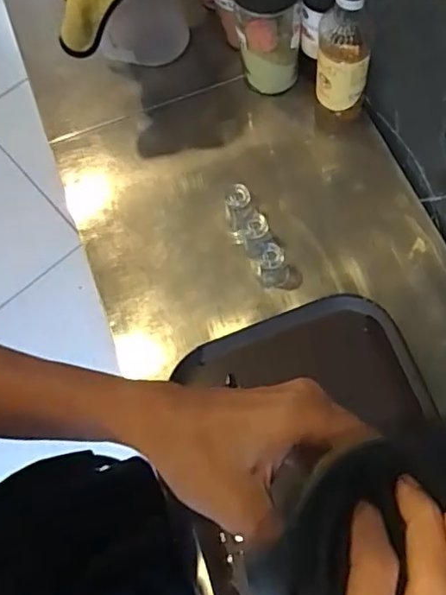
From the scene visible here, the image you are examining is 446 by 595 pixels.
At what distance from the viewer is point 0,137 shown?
180.4cm

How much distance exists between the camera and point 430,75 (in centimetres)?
58.3

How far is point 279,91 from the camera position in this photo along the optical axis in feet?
2.668

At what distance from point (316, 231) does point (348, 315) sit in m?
0.189

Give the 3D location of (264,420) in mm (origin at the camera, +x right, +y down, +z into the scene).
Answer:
(24, 59, 286)

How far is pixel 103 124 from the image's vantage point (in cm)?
84.7

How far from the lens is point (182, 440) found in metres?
0.302

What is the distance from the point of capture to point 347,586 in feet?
0.722

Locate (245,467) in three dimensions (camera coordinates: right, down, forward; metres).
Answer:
(0.015, 0.081, 0.286)

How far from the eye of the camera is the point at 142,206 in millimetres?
796

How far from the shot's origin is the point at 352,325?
2.359 ft

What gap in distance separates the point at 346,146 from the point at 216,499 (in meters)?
0.618

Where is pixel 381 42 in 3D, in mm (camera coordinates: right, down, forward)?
(201, -323, 626)

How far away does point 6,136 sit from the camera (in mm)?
1795

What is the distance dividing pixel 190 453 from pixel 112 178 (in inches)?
24.41

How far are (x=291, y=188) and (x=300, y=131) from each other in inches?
3.50
